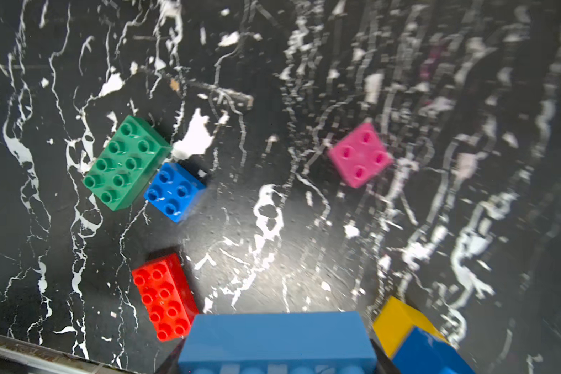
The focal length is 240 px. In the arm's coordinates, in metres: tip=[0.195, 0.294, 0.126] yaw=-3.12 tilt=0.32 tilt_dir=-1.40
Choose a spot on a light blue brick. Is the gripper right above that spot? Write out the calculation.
Light blue brick: pixel (276, 335)
Where the gripper would land: (282, 350)
Gap right in the image ≈ -0.002 m
Gap up in the image ≈ 0.017 m
Image right, in the arm's axes = (cos(yaw), sin(yaw)) = (cos(-3.12), sin(-3.12)) = (-1.000, -0.022)
Image up, in the arm's axes = (-sin(yaw), cos(yaw)) = (0.022, -1.000)
Move = gap right * image right + gap up * image up = -0.002 * (-1.000, -0.022) + 0.017 * (0.022, -1.000) = (0.002, -0.017) m
Goal = tip + move = (0.195, 0.294) + (0.002, -0.017) = (0.197, 0.277) m
Length of the move = sqrt(0.002^2 + (-0.017)^2) = 0.017 m
Lined up (within 0.02 m)? 0.017 < 0.02, so yes
